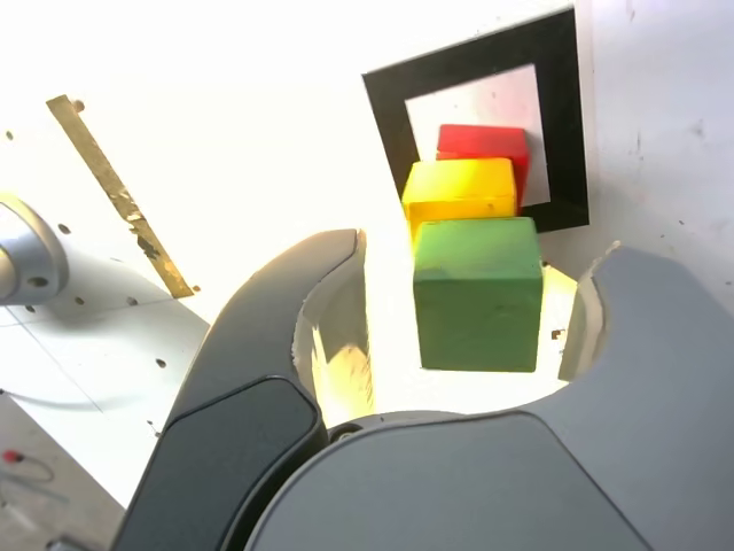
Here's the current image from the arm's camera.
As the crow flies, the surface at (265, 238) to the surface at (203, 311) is 3.6 inches.
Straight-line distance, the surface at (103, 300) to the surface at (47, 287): 1.5 inches.
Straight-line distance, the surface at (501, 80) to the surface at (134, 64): 7.6 inches.
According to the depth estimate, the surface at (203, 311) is 13.3 inches from the camera.
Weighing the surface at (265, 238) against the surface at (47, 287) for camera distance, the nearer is the surface at (265, 238).
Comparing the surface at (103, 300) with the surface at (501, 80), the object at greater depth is the surface at (103, 300).
